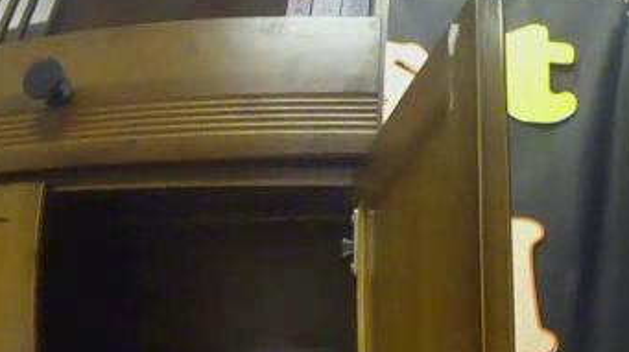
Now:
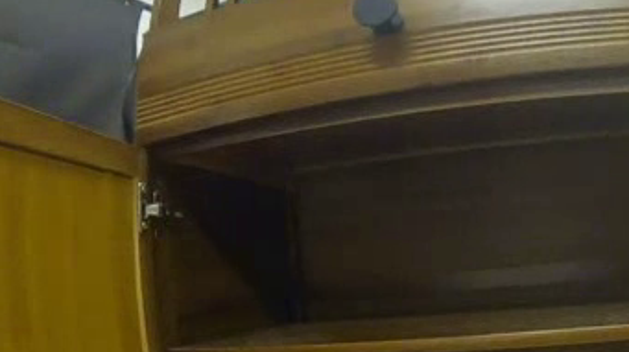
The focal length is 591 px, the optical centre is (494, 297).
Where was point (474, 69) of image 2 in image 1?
[124, 150]
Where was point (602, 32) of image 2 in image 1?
[251, 116]
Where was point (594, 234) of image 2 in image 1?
[277, 316]
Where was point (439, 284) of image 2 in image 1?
out of view
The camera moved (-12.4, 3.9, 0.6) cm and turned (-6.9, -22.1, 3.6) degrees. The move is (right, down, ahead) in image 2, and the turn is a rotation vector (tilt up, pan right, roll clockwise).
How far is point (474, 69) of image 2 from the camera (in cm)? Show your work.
In image 1: (124, 150)
Lens distortion: too large to triangulate
Depth ≈ 45.2 cm
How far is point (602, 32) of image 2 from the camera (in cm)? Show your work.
In image 1: (251, 116)
Lens distortion: too large to triangulate
Depth ≈ 43.8 cm
